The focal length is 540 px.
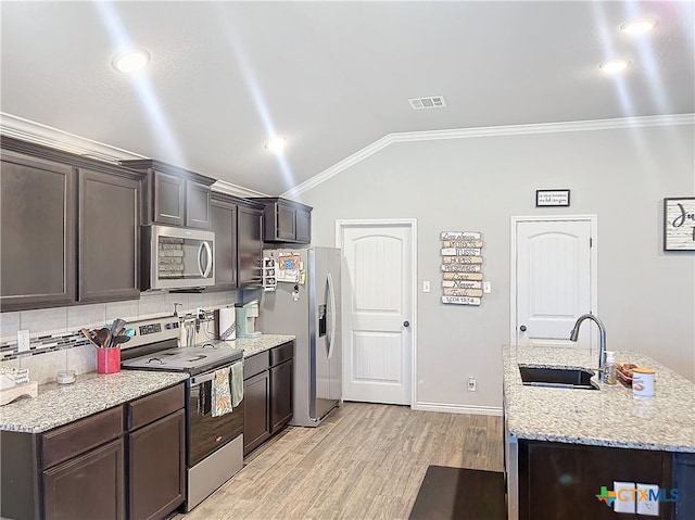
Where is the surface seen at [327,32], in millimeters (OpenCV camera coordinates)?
(-116, -1314, 3092)

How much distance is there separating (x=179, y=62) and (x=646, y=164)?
4.13 metres

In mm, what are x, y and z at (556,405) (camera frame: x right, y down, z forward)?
(921, 641, 2365)

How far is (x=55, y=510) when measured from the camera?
2293mm

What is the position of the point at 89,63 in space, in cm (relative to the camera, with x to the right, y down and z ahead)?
(-126, -96, 261)

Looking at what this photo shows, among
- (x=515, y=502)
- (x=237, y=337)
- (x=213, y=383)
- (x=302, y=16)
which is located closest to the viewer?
(x=515, y=502)

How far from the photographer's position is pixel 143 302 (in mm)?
3818

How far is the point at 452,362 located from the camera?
5340 mm

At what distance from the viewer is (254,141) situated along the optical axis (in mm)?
4262

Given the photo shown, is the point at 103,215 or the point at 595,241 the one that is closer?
the point at 103,215

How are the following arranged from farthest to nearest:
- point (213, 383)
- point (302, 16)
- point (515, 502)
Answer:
1. point (213, 383)
2. point (302, 16)
3. point (515, 502)

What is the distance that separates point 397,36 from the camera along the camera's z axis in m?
3.17

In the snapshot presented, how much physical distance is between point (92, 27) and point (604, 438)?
271 cm

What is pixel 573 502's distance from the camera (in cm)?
209

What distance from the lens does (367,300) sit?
5.68 metres

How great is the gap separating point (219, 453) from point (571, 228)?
3665 mm

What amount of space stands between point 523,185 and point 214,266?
119 inches

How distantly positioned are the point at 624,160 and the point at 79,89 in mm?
4482

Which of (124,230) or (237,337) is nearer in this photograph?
(124,230)

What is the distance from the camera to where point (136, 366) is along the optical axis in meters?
3.35

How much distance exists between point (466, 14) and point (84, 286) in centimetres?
250

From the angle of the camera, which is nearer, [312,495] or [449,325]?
[312,495]

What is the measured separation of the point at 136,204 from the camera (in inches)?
127
